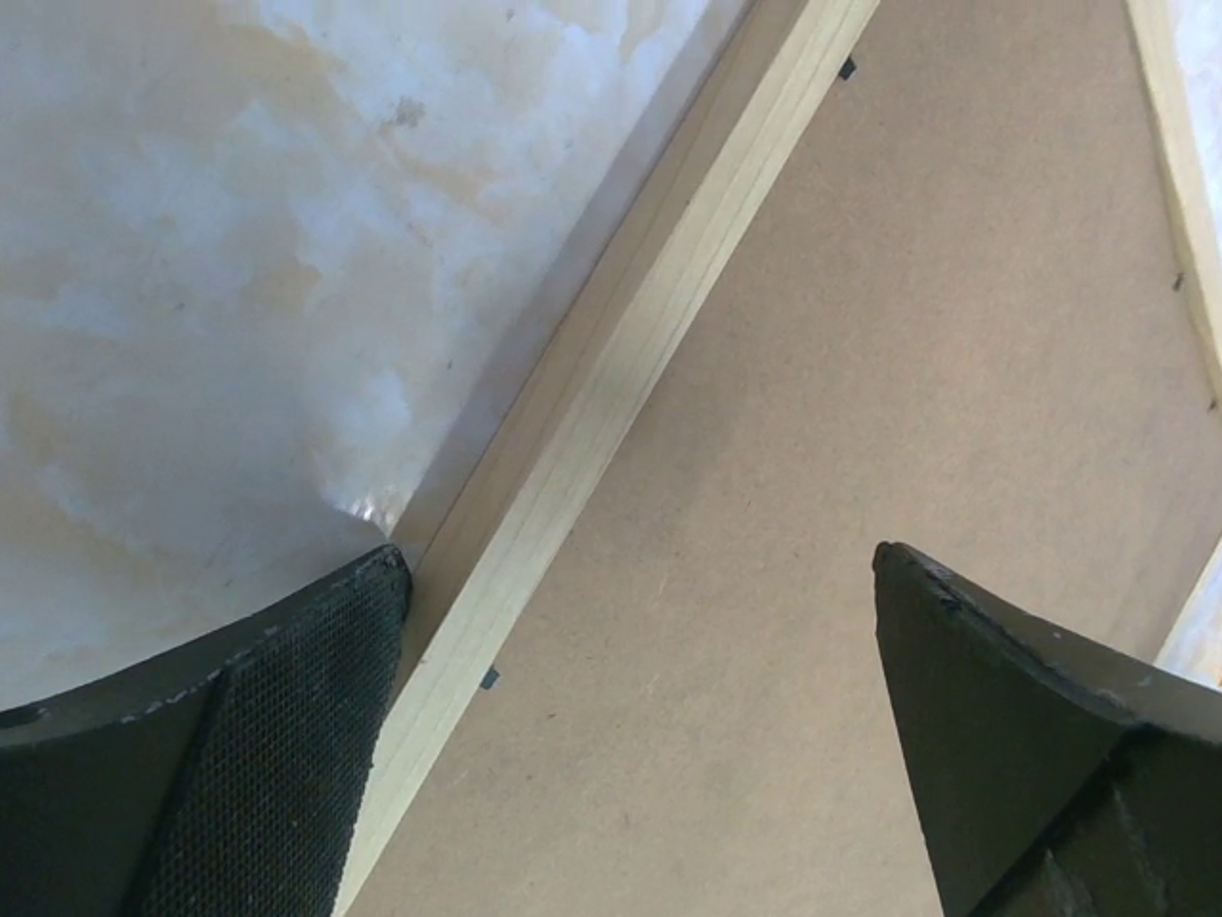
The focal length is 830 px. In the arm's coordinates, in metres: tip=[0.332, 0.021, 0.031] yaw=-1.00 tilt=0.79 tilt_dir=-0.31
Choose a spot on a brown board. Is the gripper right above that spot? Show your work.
Brown board: pixel (932, 390)
Where the gripper would land: (567, 522)
Error right in the picture ≈ 0.127 m
Error up in the picture ≈ 0.002 m
Picture right, in the arm's axes = (cos(yaw), sin(yaw)) = (cos(-1.00), sin(-1.00)) = (0.540, -0.841)
Picture up, in the arm's axes = (-sin(yaw), cos(yaw)) = (0.841, 0.540)
Move = error right · picture right + error up · picture up = 0.127 · (0.540, -0.841) + 0.002 · (0.841, 0.540) = (0.070, -0.106) m
New position = tip + move = (0.332, 0.021) + (0.070, -0.106) = (0.402, -0.085) m
Distance to move = √(0.070² + (-0.106)²) = 0.127 m
Lined up (within 0.02 m)? 0.127 ≥ 0.02, so no
